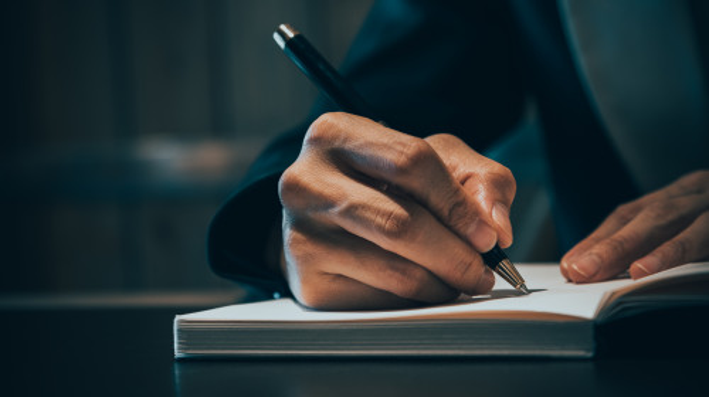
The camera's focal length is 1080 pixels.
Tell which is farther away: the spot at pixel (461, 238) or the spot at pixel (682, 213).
the spot at pixel (682, 213)

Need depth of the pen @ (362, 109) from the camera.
0.383 m

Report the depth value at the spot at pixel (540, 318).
0.299 m

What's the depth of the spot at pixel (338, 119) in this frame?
0.343 m

